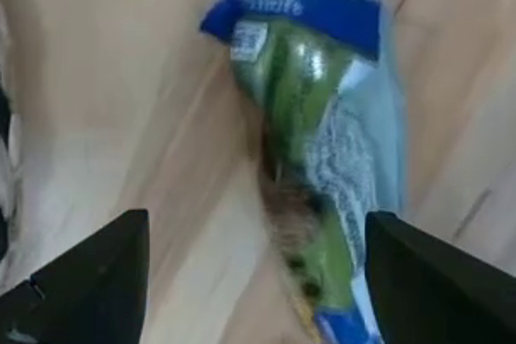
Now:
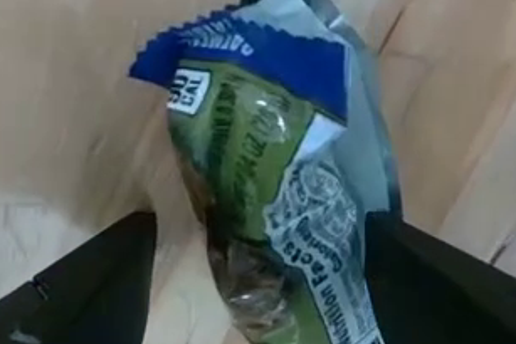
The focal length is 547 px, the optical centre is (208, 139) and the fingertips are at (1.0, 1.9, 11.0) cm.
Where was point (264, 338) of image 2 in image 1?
[297, 252]
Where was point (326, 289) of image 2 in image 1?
[349, 215]
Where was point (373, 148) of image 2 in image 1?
[388, 98]
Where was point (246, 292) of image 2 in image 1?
[284, 204]
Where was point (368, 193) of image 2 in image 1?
[383, 137]
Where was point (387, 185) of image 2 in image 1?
[398, 130]
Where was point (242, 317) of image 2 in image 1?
[280, 226]
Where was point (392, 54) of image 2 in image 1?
[401, 22]
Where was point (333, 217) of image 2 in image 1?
[354, 156]
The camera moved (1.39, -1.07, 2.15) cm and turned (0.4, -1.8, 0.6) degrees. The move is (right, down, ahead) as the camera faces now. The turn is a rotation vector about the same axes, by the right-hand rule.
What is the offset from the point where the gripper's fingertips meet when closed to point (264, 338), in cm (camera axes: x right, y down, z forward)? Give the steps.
In image 1: (297, 252)
Lens distortion: small
Without the rotation = (297, 252) rotated by (-0.4, 1.8, -0.6) degrees = (316, 256)
Parallax in y = 256 - 338 = -82 px
Pixels from centre = 256 - 139 = 117 px
Depth = (focal length × move down - pixels from centre × move ahead) / parallax = (547 × (-1.07) - 117 × 2.15) / (-82) = (-585.29 - 251.55) / (-82) = -836.84 / (-82) = 10.2 cm
Right of the camera = (x - centre x) × depth / focal length = (264 - 208) × 10.2 / 547 = 1.0 cm
Down from the camera = (y - centre y) × depth / focal length = (338 - 139) × 10.2 / 547 = 3.7 cm
Offset = (right, down, depth) - fingertips = (1.0, 3.7, 10.2) - (1.0, 1.9, 11.0) = (0.0, 1.8, -0.8) cm
Between the fingers? maybe
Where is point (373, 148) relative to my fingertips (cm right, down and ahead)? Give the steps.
In image 1: (388, 98)
Lens distortion: small
Without the rotation = (388, 98) rotated by (-0.4, 1.8, -0.6) degrees = (407, 99)
Parallax in y = 99 - 148 = -49 px
Pixels from centre = 99 - 139 = -40 px
Depth = (focal length × move down - pixels from centre × move ahead) / parallax = (547 × (-1.07) - (-40) × 2.15) / (-49) = (-585.29 - (-86)) / (-49) = -499.29 / (-49) = 10.2 cm
Right of the camera = (x - centre x) × depth / focal length = (373 - 208) × 10.2 / 547 = 3.1 cm
Down from the camera = (y - centre y) × depth / focal length = (148 - 139) × 10.2 / 547 = 0.2 cm
Offset = (right, down, depth) - fingertips = (3.1, 0.2, 10.2) - (1.0, 1.9, 11.0) = (2.1, -1.7, -0.8) cm
Between the fingers? no
